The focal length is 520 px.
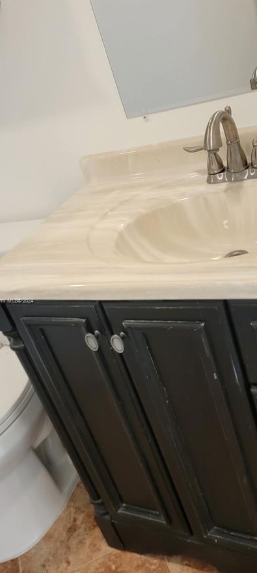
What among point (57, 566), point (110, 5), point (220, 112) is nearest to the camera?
point (220, 112)

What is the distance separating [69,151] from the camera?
1453mm

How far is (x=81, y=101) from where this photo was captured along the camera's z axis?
1367 millimetres

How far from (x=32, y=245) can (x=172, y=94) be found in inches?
19.7

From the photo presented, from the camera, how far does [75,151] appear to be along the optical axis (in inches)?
56.9

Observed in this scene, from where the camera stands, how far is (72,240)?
1.08m

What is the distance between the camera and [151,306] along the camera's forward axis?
87cm

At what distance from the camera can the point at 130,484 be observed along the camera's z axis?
1.22 metres

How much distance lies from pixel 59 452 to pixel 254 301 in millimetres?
1145

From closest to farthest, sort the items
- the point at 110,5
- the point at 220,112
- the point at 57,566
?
1. the point at 220,112
2. the point at 110,5
3. the point at 57,566

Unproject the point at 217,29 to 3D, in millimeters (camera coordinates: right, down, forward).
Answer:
(188, -540, 1103)

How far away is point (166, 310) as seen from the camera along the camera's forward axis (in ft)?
2.84

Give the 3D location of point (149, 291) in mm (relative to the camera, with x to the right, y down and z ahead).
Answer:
(34, 9, 835)

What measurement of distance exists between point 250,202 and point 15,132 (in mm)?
760

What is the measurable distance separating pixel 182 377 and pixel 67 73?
0.85 metres

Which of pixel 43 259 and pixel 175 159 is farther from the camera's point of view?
pixel 175 159

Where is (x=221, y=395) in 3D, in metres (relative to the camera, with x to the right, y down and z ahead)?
(0.17, 0.19, 0.91)

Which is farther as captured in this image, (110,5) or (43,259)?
(110,5)

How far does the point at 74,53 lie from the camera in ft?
4.30

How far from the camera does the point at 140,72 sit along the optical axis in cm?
126

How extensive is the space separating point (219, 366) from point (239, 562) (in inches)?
24.1

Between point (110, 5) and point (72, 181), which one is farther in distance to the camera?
point (72, 181)

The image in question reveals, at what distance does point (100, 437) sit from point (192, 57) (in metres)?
0.88
